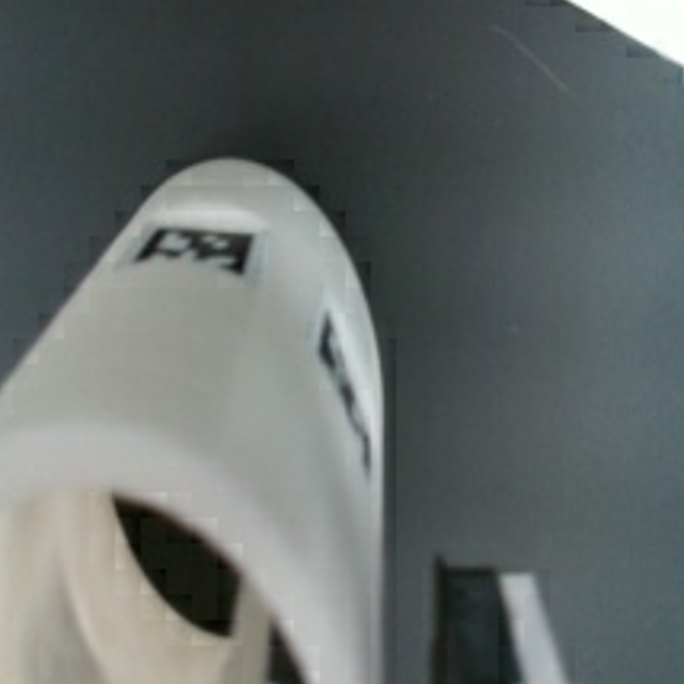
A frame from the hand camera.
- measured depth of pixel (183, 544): 15.8 centimeters
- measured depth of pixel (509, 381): 16.0 centimeters
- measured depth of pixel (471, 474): 16.3 centimeters
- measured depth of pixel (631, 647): 17.2 centimeters
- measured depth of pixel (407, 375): 15.8 centimeters
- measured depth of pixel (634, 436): 16.4 centimeters
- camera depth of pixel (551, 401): 16.1 centimeters
